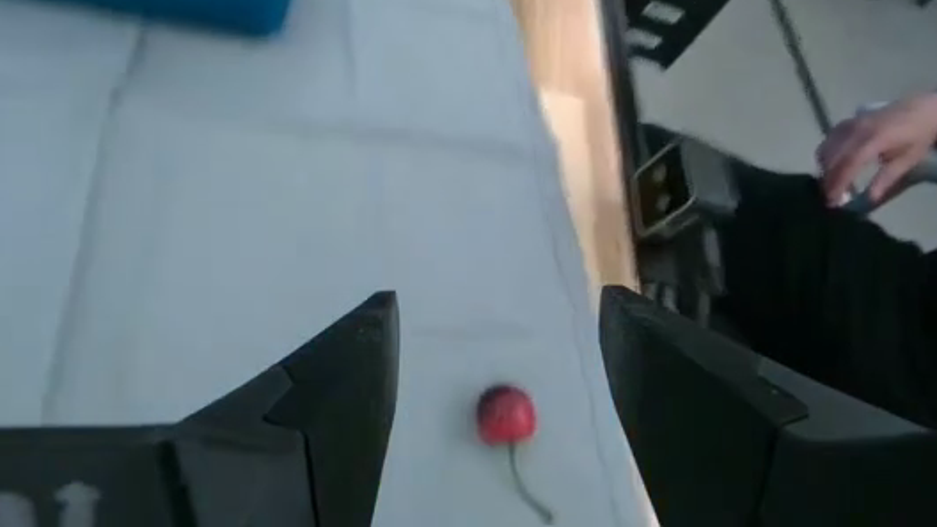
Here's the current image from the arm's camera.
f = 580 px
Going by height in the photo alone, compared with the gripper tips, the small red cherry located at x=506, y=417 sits lower.
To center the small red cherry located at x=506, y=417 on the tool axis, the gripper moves 1.5 cm to the right and 10.5 cm down.
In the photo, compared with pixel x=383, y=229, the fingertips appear lower.
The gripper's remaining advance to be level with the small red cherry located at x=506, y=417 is 9.8 cm.
